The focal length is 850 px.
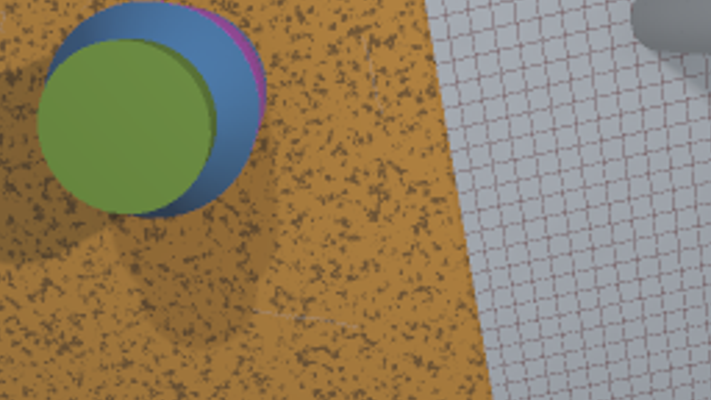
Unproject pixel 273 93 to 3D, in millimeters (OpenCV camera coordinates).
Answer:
(-23, -29, 237)

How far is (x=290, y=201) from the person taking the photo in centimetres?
24.3

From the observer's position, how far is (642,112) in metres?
1.154

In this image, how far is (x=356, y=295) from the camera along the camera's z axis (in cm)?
25.0

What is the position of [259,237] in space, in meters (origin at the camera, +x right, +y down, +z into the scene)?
(-0.028, 0.011, 0.245)

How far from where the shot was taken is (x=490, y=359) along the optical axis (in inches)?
47.59

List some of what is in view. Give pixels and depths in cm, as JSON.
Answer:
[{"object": "bottle", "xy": [151, 109], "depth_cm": 14.5}]

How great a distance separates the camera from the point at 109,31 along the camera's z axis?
159 millimetres

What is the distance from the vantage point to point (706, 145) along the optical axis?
116.9cm

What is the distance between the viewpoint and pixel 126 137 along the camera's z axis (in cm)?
14.6

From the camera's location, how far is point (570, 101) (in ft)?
3.753
